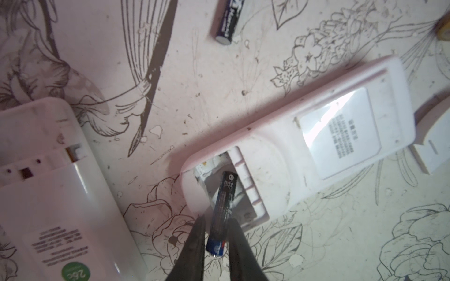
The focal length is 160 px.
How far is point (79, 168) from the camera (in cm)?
8.7
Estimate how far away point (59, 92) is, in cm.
9.2
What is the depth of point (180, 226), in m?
0.114
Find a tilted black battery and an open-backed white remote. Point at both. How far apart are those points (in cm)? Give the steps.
Tilted black battery: at (223, 209), depth ~ 9.5 cm
Open-backed white remote: at (304, 146), depth ~ 9.5 cm
Offset across the image ~ 6.1 cm
Depth offset = 9.5 - 9.5 = 0.0 cm
Straight-line distance = sqrt(offset across the image**2 + depth offset**2) = sqrt(6.1**2 + 0.0**2) = 6.1 cm
